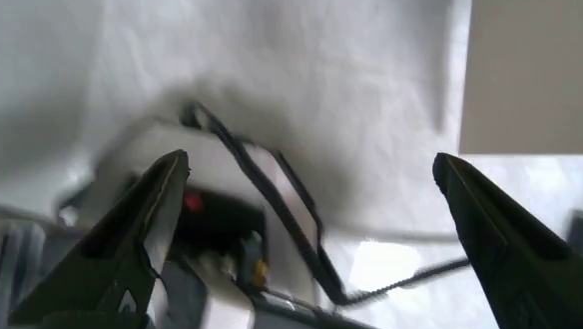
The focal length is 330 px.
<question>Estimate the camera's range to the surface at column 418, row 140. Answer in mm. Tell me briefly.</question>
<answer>706 mm, roughly.</answer>
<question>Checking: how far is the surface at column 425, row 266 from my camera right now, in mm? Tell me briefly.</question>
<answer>734 mm or so.</answer>
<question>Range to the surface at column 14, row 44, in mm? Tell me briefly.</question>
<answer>It's about 624 mm away.</answer>
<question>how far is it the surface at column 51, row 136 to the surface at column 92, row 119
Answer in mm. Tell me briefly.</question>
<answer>Close to 99 mm.</answer>
